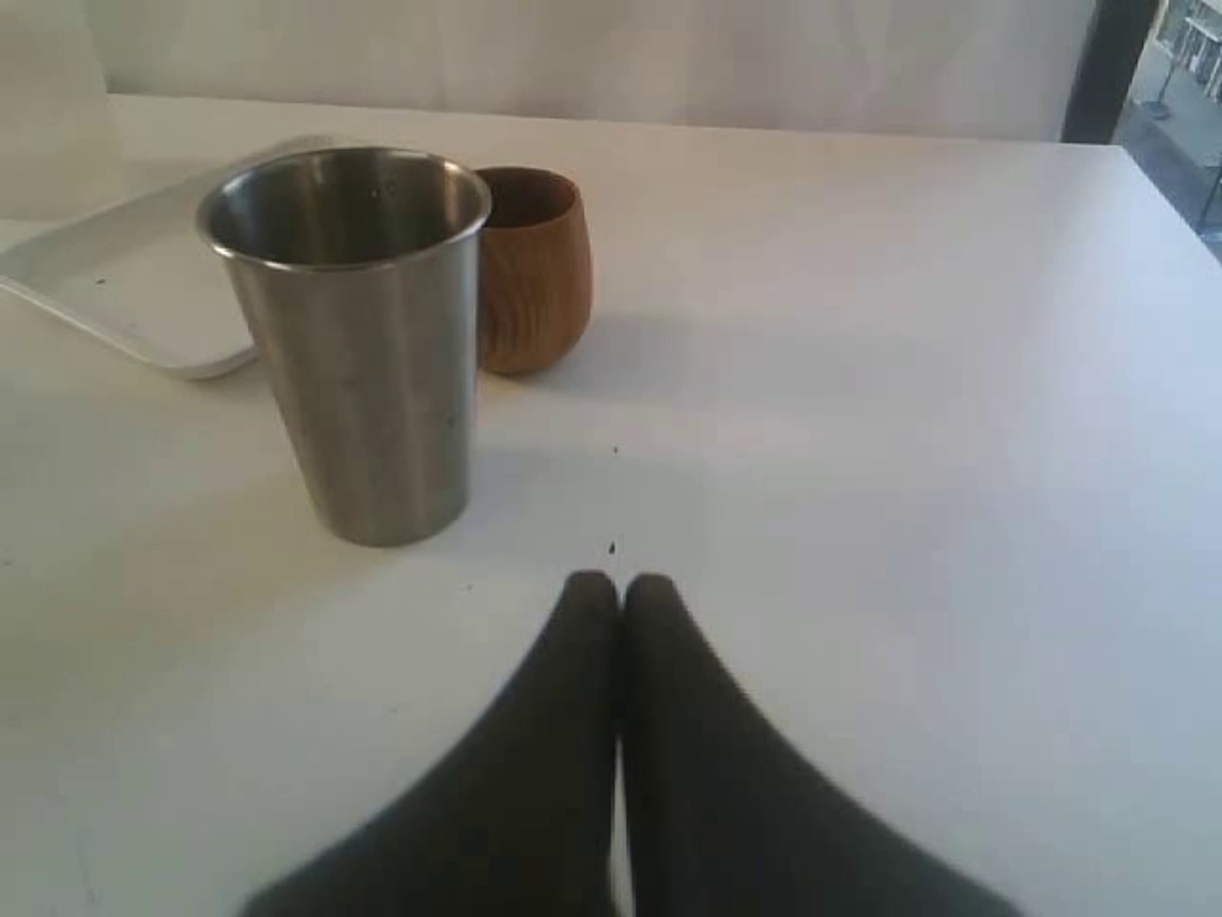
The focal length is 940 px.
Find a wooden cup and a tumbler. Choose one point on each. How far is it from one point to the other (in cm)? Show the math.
Wooden cup: pixel (531, 268), depth ≈ 39.1 cm
Tumbler: pixel (365, 344), depth ≈ 27.5 cm
Difference across the image ≈ 5.6 cm
Depth difference = 39.1 - 27.5 = 11.6 cm
Straight-line distance = √(difference across the image² + depth difference²) = √(5.6² + 11.6²) = 12.9 cm
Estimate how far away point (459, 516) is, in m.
0.356
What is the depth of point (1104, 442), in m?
0.400
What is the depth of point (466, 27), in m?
0.701
